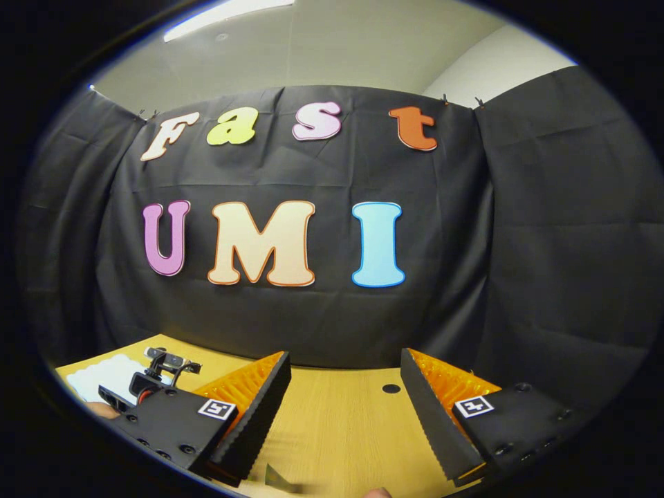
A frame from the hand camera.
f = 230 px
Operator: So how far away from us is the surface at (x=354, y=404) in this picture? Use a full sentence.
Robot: The surface at (x=354, y=404) appears at a camera distance of 470 millimetres.
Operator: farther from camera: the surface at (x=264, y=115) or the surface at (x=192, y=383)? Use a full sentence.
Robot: Between the surface at (x=264, y=115) and the surface at (x=192, y=383), the more distant from the lens is the surface at (x=264, y=115).
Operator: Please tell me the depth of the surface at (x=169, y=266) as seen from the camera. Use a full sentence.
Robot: The scene depth at the surface at (x=169, y=266) is 655 millimetres.
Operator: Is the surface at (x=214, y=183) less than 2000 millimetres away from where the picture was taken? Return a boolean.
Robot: true
